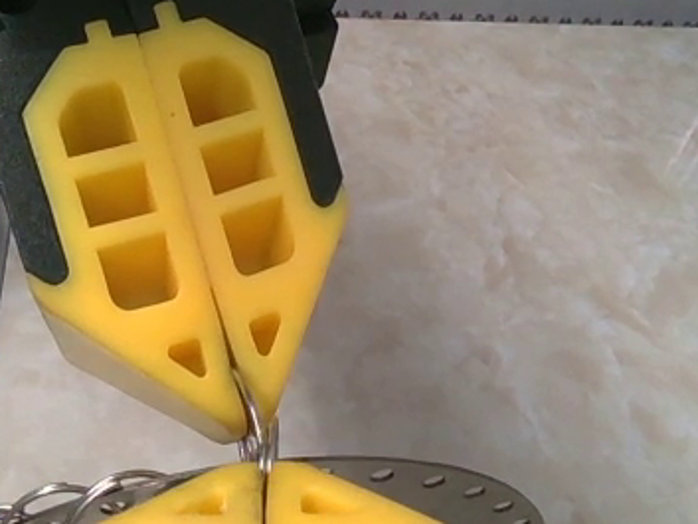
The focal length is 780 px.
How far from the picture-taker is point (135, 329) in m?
0.110

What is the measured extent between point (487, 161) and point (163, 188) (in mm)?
472

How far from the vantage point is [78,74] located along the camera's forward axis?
0.368ft

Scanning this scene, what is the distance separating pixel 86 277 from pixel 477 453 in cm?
31.7

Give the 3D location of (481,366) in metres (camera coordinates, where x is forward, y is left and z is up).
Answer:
(0.434, -0.070, -0.056)

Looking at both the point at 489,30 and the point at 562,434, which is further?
the point at 489,30

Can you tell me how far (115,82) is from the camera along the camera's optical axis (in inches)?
4.47

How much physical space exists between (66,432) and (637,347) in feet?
1.036

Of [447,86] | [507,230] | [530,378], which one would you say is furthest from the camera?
[447,86]

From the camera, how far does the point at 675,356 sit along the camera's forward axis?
46.5cm

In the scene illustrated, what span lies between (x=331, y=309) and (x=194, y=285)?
1.081 ft

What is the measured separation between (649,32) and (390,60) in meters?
0.276

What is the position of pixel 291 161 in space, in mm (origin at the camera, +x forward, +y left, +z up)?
(120, 9, 16)

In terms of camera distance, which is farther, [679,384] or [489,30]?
[489,30]

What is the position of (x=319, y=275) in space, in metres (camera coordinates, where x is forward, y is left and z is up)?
(0.121, 0.005, -0.002)

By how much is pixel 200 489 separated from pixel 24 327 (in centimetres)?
34.5

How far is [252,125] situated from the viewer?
0.388 ft

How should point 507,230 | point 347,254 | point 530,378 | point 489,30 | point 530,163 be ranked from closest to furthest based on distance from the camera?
1. point 530,378
2. point 347,254
3. point 507,230
4. point 530,163
5. point 489,30

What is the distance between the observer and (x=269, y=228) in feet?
0.406

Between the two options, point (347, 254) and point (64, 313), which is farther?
point (347, 254)

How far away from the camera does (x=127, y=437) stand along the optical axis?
1.189 ft

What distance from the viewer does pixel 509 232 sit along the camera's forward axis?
51.5 cm

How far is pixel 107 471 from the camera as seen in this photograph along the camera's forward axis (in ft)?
1.149
